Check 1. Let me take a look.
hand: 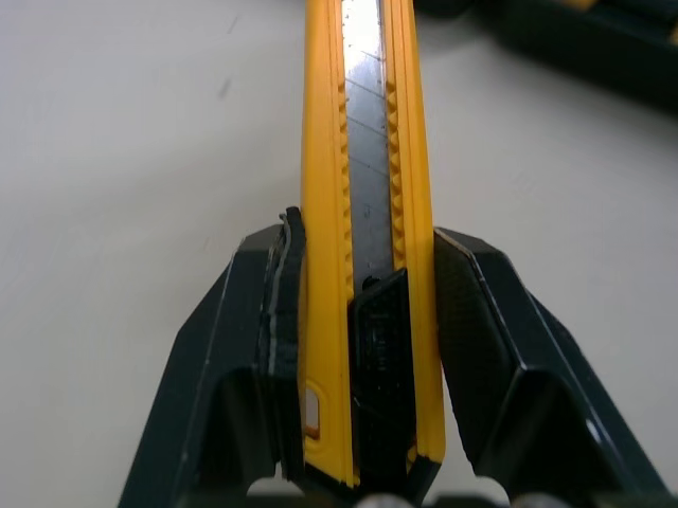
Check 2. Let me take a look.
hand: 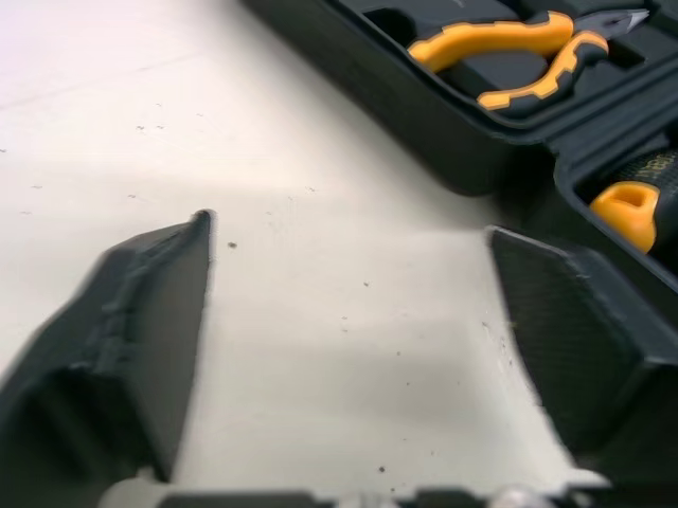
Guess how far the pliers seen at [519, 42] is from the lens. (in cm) 17.1
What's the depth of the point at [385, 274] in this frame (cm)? 12.4
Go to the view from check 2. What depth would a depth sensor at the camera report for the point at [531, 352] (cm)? 8.1
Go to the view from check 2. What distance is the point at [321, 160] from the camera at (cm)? 15.0
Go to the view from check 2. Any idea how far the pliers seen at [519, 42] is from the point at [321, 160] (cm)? 10.0
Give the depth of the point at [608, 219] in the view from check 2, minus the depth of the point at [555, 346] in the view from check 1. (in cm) 6.1
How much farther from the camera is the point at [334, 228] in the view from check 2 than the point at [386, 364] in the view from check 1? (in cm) 5.2
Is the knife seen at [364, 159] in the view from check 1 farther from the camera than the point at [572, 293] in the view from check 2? Yes.
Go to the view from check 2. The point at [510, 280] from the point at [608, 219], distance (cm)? 5.5
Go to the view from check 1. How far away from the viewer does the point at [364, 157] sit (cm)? 9.3
